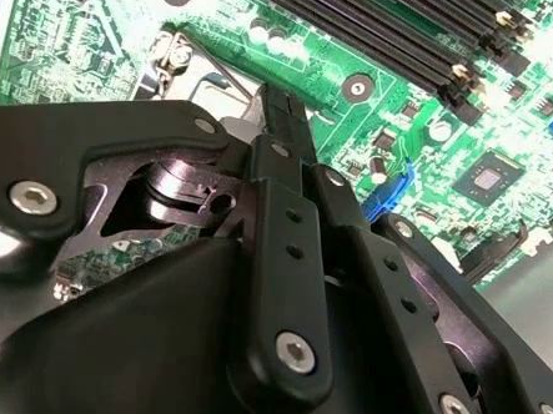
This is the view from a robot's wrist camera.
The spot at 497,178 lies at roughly 22.1 cm from the camera.
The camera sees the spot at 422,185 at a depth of 22.3 cm.
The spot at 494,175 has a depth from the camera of 22.0 cm.
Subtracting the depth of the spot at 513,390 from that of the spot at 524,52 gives 6.7 cm.
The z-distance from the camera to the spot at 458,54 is 18.4 cm.
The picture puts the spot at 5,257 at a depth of 6.8 cm.
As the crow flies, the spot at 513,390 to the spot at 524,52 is 11.4 cm.
